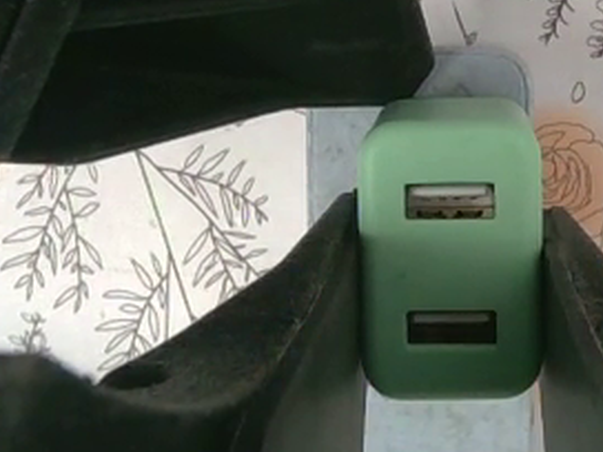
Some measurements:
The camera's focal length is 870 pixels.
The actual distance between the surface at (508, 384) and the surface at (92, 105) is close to sixty-eight millimetres.
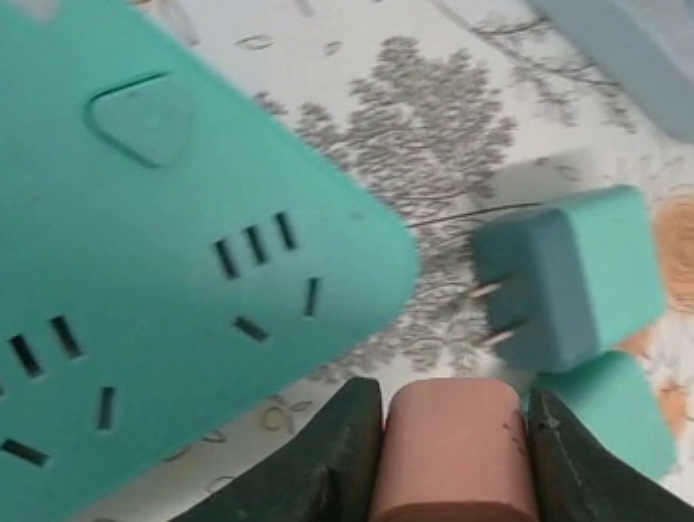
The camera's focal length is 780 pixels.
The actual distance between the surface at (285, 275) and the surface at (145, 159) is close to thirty-three millimetres.
